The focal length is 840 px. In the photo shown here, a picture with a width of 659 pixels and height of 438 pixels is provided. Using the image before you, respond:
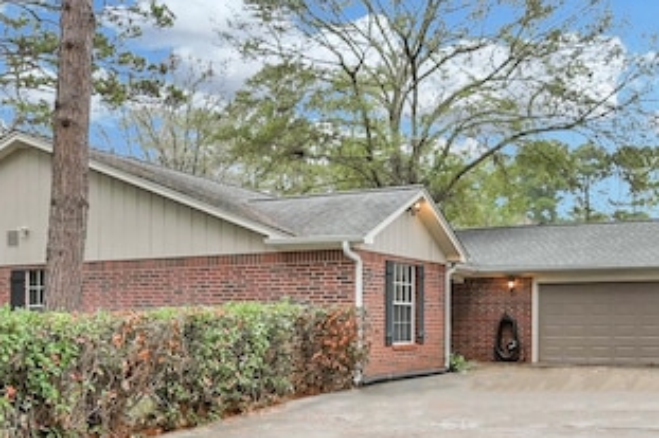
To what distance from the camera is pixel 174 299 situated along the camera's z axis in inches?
522

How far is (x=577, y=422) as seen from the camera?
8.43 m

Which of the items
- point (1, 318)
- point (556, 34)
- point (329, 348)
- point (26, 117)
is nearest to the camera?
point (1, 318)

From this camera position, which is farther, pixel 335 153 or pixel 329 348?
pixel 335 153

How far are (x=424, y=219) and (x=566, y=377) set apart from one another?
3661mm

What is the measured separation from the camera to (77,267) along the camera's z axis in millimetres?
10068

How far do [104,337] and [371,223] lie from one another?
632 cm

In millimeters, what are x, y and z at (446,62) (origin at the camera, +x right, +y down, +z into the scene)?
(3274, -4394, 24188)

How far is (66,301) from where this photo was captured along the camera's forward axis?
9.93m

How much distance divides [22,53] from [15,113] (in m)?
2.31

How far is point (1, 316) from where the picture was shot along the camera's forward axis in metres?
6.14

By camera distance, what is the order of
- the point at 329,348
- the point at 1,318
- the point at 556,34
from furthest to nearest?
the point at 556,34 > the point at 329,348 > the point at 1,318

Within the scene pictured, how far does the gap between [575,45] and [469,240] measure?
6.76 metres

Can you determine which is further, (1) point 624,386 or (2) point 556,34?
(2) point 556,34

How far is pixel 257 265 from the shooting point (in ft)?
41.5

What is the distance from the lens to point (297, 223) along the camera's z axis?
1339cm

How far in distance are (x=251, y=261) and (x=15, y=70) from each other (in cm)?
876

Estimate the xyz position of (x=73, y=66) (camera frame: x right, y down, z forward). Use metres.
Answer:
(-3.10, -1.83, 10.23)

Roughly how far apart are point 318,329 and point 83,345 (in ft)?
16.1

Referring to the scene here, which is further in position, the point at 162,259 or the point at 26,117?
the point at 26,117

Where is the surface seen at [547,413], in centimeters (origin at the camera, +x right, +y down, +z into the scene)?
(237, 213, 913)

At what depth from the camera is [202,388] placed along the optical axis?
27.4 ft

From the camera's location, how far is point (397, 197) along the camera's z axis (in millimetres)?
14158
